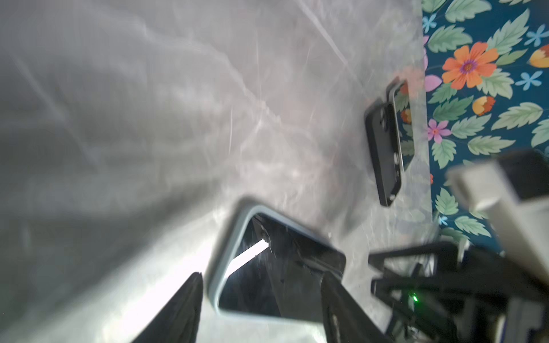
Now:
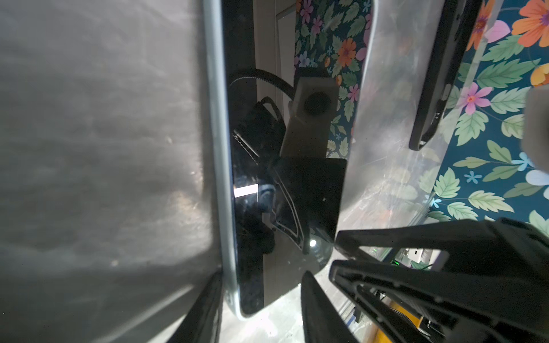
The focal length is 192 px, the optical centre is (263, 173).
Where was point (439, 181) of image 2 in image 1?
[438, 200]
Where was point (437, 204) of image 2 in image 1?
[445, 221]
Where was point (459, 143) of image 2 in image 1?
[441, 166]
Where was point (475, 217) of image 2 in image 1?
[483, 227]
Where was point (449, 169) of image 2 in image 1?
[442, 189]
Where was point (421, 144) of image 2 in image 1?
[391, 198]
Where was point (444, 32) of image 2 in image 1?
[372, 137]
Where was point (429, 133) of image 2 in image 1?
[394, 189]
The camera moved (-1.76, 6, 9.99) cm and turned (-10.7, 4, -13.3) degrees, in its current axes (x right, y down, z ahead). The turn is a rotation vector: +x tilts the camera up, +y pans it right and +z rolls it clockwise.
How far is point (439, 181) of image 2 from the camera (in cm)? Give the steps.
In image 1: (438, 200)
Lens distortion: small
Corrected for the turn = (438, 200) rotated by (10.7, -4, 13.3) degrees = (405, 199)
Parallax in x = 405 - 439 = -34 px
Pixels from centre = 405 - 263 = 142 px
Depth = (focal length * move right - pixels from centre * move ahead) / parallax = (192 * (-1.76) - 142 * 9.99) / (-34) = (-337.92 - 1418.58) / (-34) = -1756.5 / (-34) = 51.7 cm
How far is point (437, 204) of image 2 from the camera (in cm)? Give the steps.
In image 1: (445, 221)
Lens distortion: small
Corrected for the turn = (445, 221) rotated by (10.7, -4, 13.3) degrees = (404, 218)
Parallax in x = 404 - 437 = -33 px
Pixels from centre = 404 - 263 = 141 px
Depth = (focal length * move right - pixels from centre * move ahead) / parallax = (192 * (-1.76) - 141 * 9.99) / (-33) = (-337.92 - 1408.59) / (-33) = -1746.51 / (-33) = 52.9 cm
